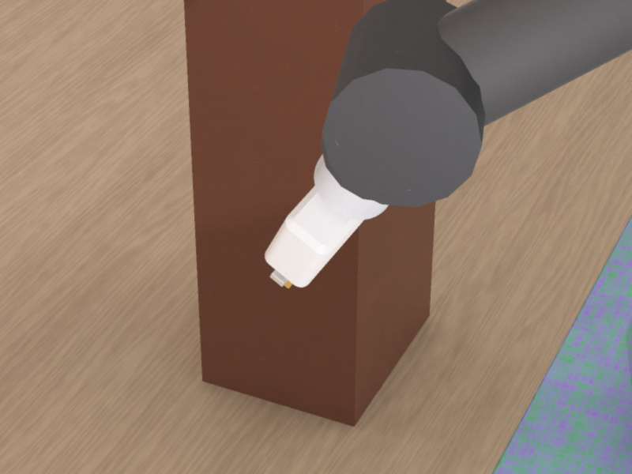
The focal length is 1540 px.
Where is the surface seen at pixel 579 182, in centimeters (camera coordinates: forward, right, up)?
(288.8, 49.3, 10.1)

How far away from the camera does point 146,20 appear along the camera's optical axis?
3.465m

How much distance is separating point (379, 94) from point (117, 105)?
7.543 ft

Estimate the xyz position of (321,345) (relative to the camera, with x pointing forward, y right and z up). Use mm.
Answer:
(2243, 7, -158)

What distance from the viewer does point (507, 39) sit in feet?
2.995

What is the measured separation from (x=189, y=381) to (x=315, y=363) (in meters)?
0.237

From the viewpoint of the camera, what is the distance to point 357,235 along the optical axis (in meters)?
2.110

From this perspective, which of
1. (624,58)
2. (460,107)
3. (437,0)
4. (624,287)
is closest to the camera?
(460,107)

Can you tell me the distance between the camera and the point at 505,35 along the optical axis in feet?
2.995

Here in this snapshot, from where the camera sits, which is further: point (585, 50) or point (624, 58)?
point (624, 58)

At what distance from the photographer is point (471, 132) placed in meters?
0.891

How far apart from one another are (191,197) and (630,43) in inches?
76.75

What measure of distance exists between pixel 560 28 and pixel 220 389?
1.532m

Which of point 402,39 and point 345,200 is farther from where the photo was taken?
point 345,200

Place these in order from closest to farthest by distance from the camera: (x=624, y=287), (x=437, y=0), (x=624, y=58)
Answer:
(x=437, y=0)
(x=624, y=287)
(x=624, y=58)

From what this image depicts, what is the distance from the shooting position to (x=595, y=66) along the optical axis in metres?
0.948

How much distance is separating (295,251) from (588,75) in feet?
7.615

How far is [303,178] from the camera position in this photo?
2.101m

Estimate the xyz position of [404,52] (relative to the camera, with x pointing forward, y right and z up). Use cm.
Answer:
(89.3, 5.1, 10.7)

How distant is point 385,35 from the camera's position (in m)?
0.917

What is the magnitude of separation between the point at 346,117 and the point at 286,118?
3.831 feet

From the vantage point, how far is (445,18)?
3.053 feet

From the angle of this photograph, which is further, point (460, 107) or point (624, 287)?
point (624, 287)
